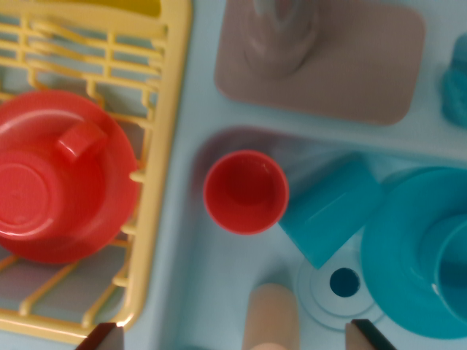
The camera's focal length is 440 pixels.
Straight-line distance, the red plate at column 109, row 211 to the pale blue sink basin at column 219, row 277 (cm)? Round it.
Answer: 8 centimeters
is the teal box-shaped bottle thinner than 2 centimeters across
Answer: no
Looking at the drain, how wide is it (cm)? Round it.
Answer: 2 centimeters
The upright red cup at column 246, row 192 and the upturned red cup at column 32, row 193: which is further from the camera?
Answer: the upright red cup
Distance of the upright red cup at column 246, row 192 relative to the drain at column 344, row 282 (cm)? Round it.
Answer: 8 centimeters
